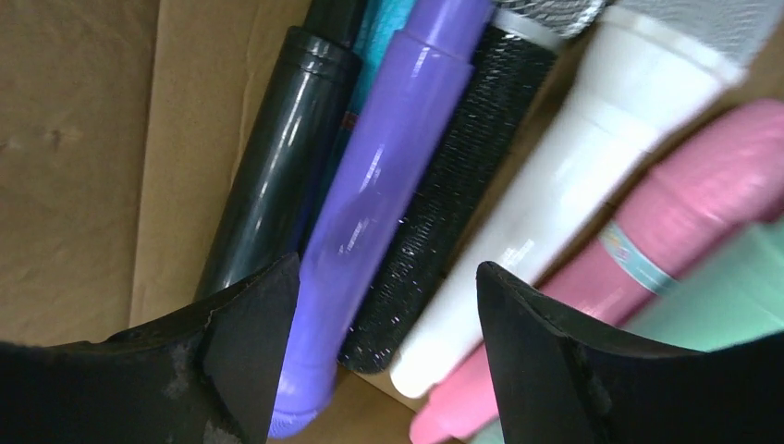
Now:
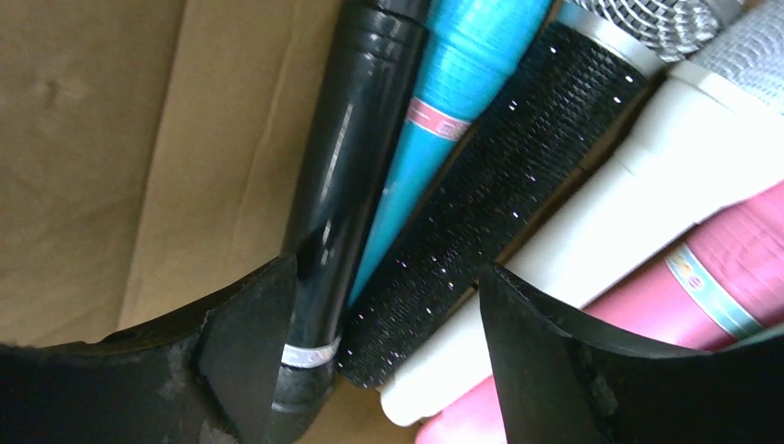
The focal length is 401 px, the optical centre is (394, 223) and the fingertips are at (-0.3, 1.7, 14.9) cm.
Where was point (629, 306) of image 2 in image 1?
[574, 280]
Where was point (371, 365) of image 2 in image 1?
[370, 348]
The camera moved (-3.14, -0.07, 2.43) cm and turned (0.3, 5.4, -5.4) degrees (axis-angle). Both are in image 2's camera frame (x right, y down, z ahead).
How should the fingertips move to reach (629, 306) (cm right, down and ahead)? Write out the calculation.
In image 1: (574, 280)
Lens distortion: small
Corrected for the turn = (574, 280) rotated by (-0.3, -5.4, 5.4) degrees = (525, 294)
Parallax in x = 525 - 629 = -104 px
Pixels from centre = 525 - 394 = 131 px
Depth = (focal length * move right - pixels from centre * move ahead) / parallax = (401 * (-3.14) - 131 * 2.43) / (-104) = (-1259.14 - 318.33) / (-104) = -1577.47 / (-104) = 15.2 cm
Right of the camera = (x - centre x) * depth / focal length = (629 - 394) * 15.2 / 401 = 8.9 cm
Down from the camera = (y - centre y) * depth / focal length = (306 - 223) * 15.2 / 401 = 3.1 cm
From the fingertips = (right, down, depth) - fingertips = (8.9, 3.1, 15.2) - (-0.3, 1.7, 14.9) = (9.2, 1.4, 0.3) cm
Between the fingers? no
